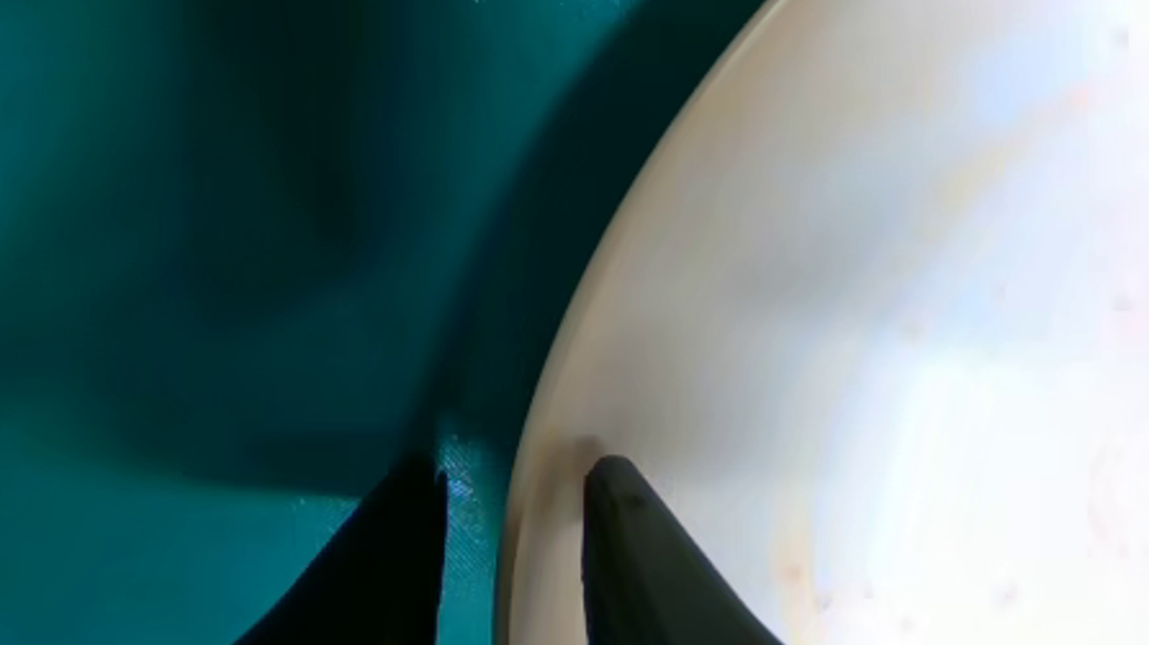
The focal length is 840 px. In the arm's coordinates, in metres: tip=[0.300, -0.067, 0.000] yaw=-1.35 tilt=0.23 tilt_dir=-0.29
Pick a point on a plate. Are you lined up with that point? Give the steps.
Plate: at (924, 250)
Going straight down, the gripper lands at: (504, 495)
Gap right in the picture: about 0.049 m
Gap up in the picture: about 0.028 m
Picture right, in the arm's axes = (cos(yaw), sin(yaw)) = (cos(-1.35), sin(-1.35)) = (0.219, -0.976)
Picture up, in the arm's axes = (-sin(yaw), cos(yaw)) = (0.976, 0.219)
Move = gap right * picture right + gap up * picture up = 0.049 * (0.219, -0.976) + 0.028 * (0.976, 0.219) = (0.038, -0.042) m
Target = tip + move = (0.300, -0.067) + (0.038, -0.042) = (0.338, -0.109) m
Length of the move = sqrt(0.038^2 + (-0.042)^2) = 0.057 m
Lined up (within 0.02 m)? 0.057 >= 0.02, so no
